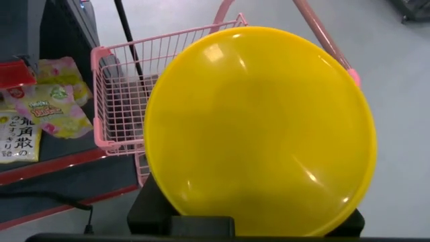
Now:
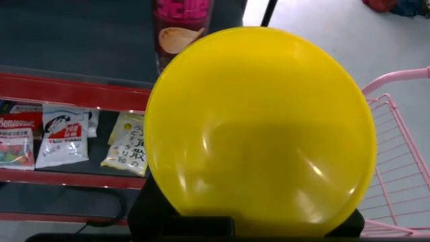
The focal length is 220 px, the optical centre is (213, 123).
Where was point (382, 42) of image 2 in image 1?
out of view
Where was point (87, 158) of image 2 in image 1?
out of view
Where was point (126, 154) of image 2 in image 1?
[10, 146]
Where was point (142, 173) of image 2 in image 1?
[35, 158]
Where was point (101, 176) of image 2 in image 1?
out of view
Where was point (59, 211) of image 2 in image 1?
out of view
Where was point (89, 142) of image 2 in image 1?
out of view
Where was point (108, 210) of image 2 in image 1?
[44, 202]
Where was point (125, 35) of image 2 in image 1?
out of view
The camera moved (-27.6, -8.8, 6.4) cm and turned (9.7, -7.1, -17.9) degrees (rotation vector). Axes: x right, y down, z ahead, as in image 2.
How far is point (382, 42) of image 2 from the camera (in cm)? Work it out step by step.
Same point in image 1: out of view, so can't triangulate
Depth by eye: about 240.4 cm
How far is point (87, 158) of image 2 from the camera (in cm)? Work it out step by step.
Same point in image 1: out of view, so can't triangulate
Depth by eye: about 65.8 cm
